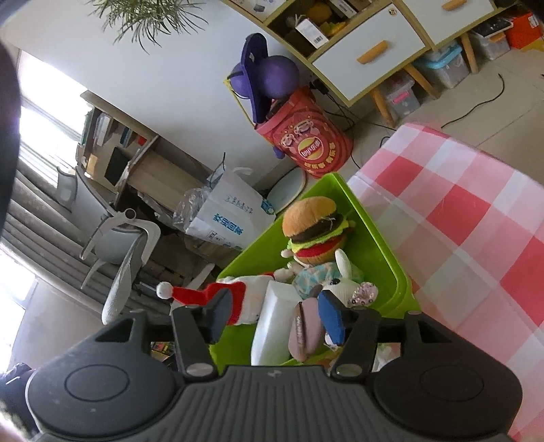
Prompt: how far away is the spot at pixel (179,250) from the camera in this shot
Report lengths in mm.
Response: 1754 millimetres

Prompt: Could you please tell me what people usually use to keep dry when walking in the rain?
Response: An umbrella or a raincoat.

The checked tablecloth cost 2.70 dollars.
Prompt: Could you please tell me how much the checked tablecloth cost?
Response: The checked tablecloth cost 2.70 dollars.

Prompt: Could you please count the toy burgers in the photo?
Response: There is one toy burger.

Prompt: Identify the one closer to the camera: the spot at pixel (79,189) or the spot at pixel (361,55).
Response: The spot at pixel (361,55)

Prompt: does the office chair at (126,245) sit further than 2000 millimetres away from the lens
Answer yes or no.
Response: No

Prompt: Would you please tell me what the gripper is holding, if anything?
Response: The gripper doesn't appear to be holding anything.

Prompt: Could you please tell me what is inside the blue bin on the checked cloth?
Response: The bin is green; it holds soft toys.

